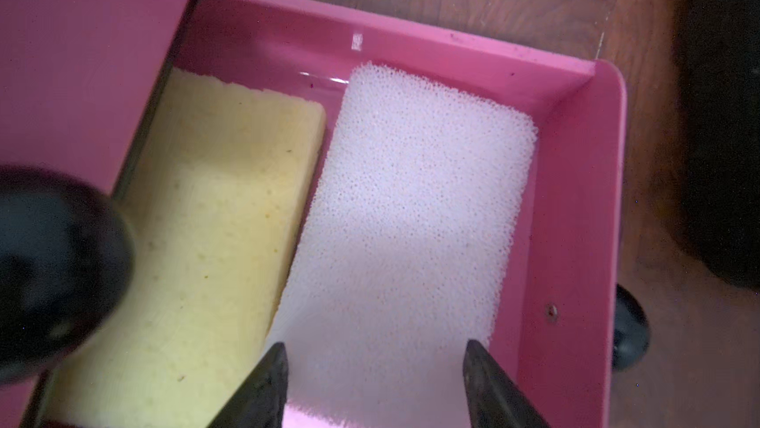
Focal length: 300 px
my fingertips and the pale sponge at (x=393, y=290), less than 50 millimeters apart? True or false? true
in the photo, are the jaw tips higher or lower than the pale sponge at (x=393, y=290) lower
